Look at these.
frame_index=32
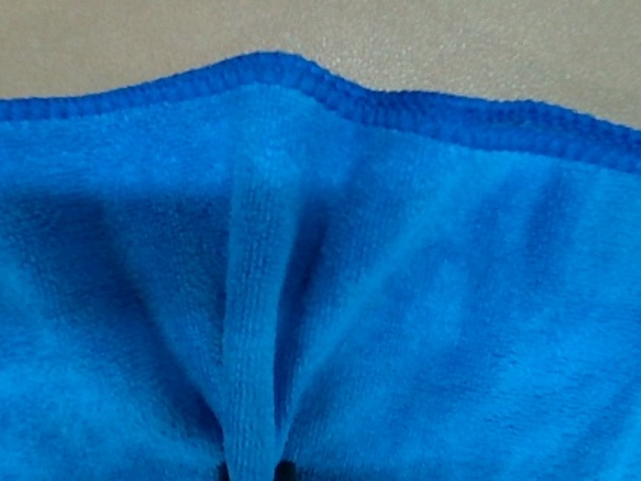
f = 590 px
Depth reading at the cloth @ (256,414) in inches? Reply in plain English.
Measured from the camera, the cloth @ (256,414) is 5.3in away.

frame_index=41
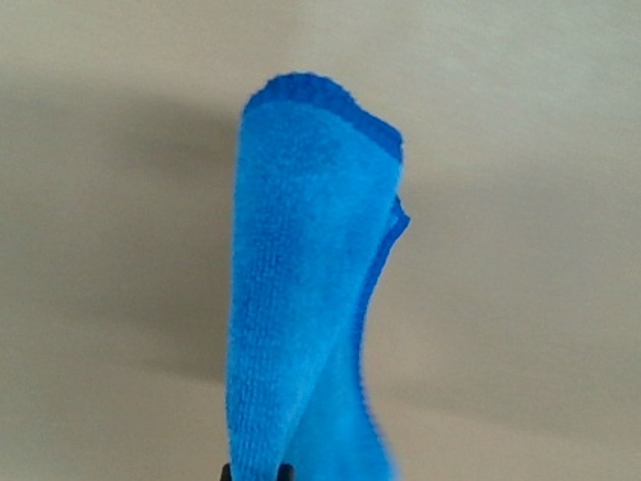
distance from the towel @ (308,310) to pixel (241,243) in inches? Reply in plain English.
From the towel @ (308,310) to pixel (241,243) it is 1.0in.

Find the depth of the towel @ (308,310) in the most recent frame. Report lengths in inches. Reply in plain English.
The photo places the towel @ (308,310) in the most recent frame at a depth of 5.7in.

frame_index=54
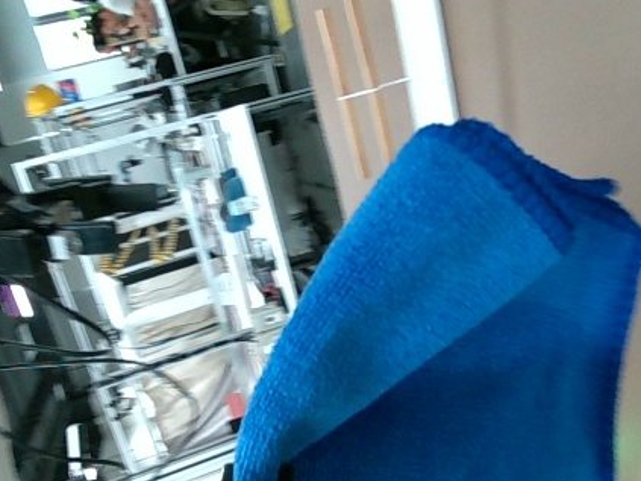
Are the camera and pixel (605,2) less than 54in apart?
Yes

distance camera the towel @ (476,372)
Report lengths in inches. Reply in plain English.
By my estimate, the towel @ (476,372) is 6.7in from the camera.

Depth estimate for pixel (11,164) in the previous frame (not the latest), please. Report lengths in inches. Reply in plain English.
The depth of pixel (11,164) in the previous frame (not the latest) is 13.0in.

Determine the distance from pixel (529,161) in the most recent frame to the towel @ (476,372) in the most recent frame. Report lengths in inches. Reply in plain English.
The real-world distance between pixel (529,161) in the most recent frame and the towel @ (476,372) in the most recent frame is approximately 2.5in.

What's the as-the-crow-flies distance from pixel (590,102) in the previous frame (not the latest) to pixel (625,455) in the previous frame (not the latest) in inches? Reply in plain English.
From pixel (590,102) in the previous frame (not the latest) to pixel (625,455) in the previous frame (not the latest) it is 8.4in.

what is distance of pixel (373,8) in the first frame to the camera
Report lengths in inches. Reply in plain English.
The camera sees pixel (373,8) in the first frame at a depth of 5.5in.

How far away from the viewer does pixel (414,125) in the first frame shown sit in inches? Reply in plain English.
Relative to the camera, pixel (414,125) in the first frame shown sits at a depth of 5.5in.

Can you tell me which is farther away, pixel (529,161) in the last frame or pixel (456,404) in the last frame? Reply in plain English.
Comparing pixel (529,161) in the last frame with pixel (456,404) in the last frame, the object at greater depth is pixel (456,404) in the last frame.

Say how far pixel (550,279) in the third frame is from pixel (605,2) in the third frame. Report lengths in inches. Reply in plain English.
Taking depth into account, pixel (550,279) in the third frame and pixel (605,2) in the third frame are 19.0in apart.

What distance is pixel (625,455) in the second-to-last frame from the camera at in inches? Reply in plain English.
The distance between the lens and pixel (625,455) in the second-to-last frame is 14.0in.

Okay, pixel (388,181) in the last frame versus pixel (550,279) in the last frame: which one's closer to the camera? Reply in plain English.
From the camera's viewpoint, the closer of pixel (388,181) in the last frame and pixel (550,279) in the last frame is pixel (388,181) in the last frame.

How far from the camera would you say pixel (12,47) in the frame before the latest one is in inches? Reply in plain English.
Pixel (12,47) in the frame before the latest one lies at roughly 12.4in from the camera.

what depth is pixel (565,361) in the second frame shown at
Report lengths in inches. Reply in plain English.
Along the camera's viewing axis, pixel (565,361) in the second frame shown is 13.5in out.

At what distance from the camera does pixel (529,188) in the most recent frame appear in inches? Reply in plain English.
The estimated depth of pixel (529,188) in the most recent frame from the camera is 5.6in.

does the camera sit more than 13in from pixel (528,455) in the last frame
No

